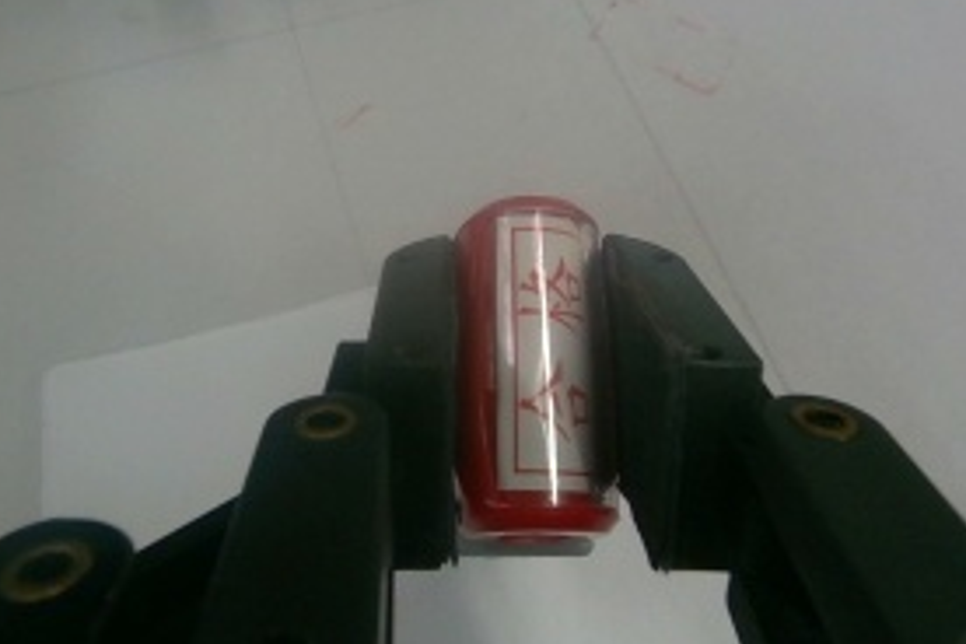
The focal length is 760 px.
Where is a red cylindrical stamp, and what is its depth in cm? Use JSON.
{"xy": [530, 474], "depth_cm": 8.6}
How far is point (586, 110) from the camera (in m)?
0.228
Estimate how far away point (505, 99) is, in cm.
22.9
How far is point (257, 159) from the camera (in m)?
0.218
